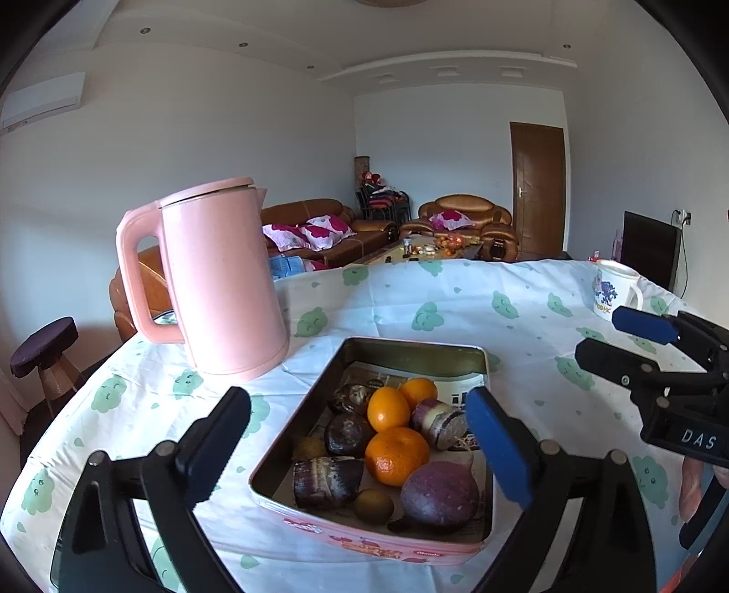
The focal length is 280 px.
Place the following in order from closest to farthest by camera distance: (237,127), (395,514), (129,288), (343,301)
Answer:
1. (395,514)
2. (129,288)
3. (343,301)
4. (237,127)

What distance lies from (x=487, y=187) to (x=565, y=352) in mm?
4221

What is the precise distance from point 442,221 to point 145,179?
10.986ft

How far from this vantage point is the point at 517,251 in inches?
116.10

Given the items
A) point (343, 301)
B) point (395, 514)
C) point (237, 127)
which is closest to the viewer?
point (395, 514)

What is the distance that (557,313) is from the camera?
0.401 meters

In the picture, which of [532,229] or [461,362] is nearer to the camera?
[461,362]

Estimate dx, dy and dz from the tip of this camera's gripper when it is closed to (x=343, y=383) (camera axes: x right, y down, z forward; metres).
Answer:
(-0.014, 0.040, 0.155)

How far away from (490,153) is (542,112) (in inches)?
47.80

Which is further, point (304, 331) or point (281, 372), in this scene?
point (304, 331)

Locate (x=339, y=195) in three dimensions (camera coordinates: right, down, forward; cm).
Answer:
(-27.1, -180.0, 406.1)

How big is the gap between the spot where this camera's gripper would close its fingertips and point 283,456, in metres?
0.108

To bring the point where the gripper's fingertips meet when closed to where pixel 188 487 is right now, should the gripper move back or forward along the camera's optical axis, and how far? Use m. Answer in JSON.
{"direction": "back", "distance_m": 0.077}

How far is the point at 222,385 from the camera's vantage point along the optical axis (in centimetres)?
30.0

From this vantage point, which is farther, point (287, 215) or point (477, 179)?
point (477, 179)

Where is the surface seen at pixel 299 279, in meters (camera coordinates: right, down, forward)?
(-0.096, -0.055, 0.459)

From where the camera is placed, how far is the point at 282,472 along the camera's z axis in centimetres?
18.4

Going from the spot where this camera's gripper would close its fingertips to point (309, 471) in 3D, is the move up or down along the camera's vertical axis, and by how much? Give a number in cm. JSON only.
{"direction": "down", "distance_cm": 6.8}

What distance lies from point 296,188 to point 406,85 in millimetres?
2613

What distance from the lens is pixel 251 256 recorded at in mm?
289

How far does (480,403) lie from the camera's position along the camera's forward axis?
0.304 feet

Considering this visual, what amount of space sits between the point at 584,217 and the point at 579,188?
463mm

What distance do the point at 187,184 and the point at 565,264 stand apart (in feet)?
8.932

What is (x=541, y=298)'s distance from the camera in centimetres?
43.2

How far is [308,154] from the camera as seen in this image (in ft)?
10.911

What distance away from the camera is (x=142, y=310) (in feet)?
0.822

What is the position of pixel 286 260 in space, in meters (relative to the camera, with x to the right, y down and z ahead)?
(-0.417, -0.304, 1.599)
